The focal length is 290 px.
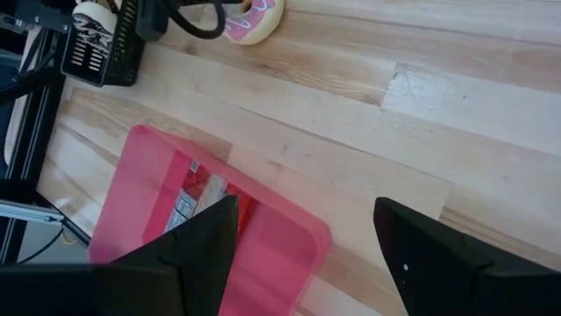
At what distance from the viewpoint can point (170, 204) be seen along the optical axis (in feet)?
1.247

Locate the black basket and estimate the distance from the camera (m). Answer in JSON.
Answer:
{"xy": [97, 39], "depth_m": 0.412}

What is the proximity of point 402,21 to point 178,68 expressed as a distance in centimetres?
28.6

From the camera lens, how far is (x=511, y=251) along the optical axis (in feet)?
0.724

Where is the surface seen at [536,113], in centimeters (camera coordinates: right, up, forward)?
(19.8, 3.5, 21.8)

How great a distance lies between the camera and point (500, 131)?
0.227 metres

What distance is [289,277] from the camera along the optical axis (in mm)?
300

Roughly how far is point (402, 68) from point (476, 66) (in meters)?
0.058

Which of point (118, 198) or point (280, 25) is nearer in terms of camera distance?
point (280, 25)

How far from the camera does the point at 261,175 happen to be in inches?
12.71

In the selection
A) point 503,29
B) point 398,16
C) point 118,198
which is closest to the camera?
point 503,29

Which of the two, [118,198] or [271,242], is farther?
[118,198]

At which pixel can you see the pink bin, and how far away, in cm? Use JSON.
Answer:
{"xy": [259, 261], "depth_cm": 31.6}

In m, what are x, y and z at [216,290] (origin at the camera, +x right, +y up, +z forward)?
(-0.019, -0.037, 0.081)

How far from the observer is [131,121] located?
0.429m

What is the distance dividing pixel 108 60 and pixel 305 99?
0.276 m

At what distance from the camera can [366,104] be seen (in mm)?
276

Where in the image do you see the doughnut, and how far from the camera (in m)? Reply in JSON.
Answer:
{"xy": [254, 20], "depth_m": 0.312}

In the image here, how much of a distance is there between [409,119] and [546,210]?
0.120m

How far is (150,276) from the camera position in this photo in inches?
1.91
